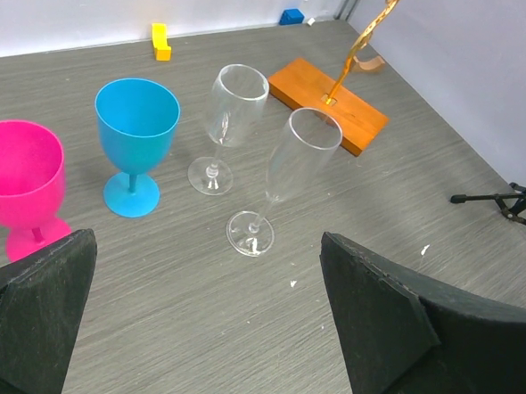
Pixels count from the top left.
Suppose a robot drags the blue goblet near [136, 104] a little to the left. Relative to the image, is that toward the centre or away from the centre?

Away from the centre.

Seen from the camera, does reaching the blue goblet near [136, 104] from its left put the hand between the pink goblet near [10, 153] and the blue goblet near [136, 104]?

Yes.

If you stood opposite the camera facing the lens, which side is the pink goblet near [10, 153] on, right or left?

Right.

